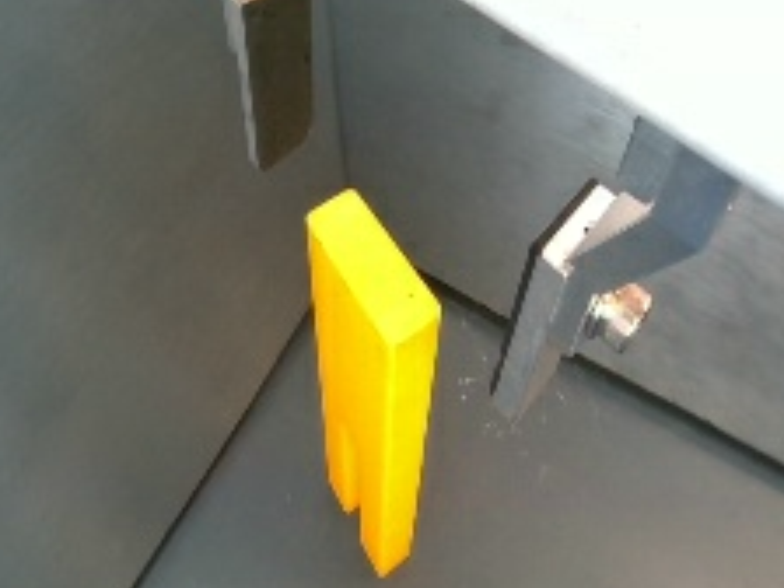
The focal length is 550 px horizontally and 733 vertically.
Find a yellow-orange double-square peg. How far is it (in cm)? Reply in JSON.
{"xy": [376, 320], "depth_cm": 16.8}
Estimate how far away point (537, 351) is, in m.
0.116
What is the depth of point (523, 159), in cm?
33.7
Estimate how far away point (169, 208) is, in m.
0.301
